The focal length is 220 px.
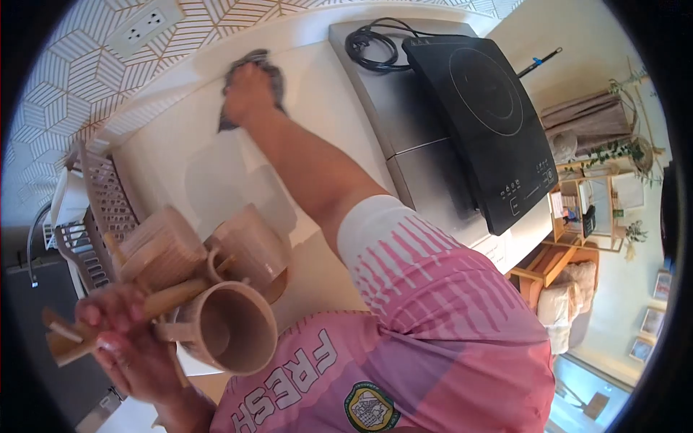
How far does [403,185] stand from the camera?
34.8cm

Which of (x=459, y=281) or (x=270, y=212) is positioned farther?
(x=270, y=212)

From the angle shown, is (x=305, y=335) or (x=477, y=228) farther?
(x=477, y=228)

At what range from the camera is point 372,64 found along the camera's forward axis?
12.79 inches

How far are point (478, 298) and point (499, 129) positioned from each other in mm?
310

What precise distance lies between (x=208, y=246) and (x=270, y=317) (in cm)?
10.9

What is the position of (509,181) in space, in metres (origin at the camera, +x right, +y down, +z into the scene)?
(0.284, -0.059, 0.289)

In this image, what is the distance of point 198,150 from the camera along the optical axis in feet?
1.119

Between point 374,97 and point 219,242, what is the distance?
32.0cm

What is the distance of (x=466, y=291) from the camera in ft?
0.430

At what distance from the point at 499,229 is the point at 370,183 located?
23.1cm

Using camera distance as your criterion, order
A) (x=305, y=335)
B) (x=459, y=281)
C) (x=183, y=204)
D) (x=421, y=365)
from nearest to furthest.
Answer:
(x=421, y=365), (x=459, y=281), (x=305, y=335), (x=183, y=204)

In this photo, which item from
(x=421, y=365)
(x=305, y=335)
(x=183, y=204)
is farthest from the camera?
(x=183, y=204)

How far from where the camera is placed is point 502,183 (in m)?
0.289

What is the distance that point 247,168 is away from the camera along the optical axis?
1.153ft

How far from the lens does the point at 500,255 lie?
36.0cm

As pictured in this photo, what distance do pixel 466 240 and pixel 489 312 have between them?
0.292 meters

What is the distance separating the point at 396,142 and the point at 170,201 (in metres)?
0.432

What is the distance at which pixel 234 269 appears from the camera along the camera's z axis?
23.4 cm

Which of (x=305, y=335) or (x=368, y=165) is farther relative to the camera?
(x=368, y=165)

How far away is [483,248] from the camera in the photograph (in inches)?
14.13

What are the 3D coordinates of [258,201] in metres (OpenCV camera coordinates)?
(-0.136, -0.026, 0.355)

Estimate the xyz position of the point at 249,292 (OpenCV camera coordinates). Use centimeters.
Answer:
(-8.9, 7.5, 19.8)
